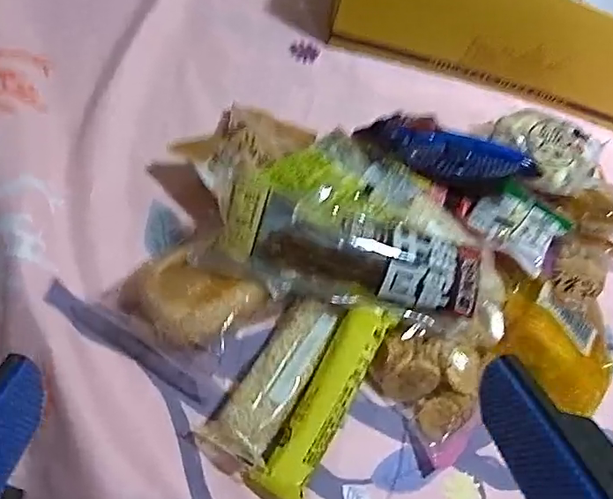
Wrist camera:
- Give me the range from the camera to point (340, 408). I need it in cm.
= 27.9
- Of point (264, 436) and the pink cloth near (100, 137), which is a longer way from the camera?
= pink cloth near (100, 137)
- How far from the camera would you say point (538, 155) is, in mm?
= 367
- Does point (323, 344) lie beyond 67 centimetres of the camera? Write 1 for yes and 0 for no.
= 0
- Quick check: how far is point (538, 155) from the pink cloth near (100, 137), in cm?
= 31.5
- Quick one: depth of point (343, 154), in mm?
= 346
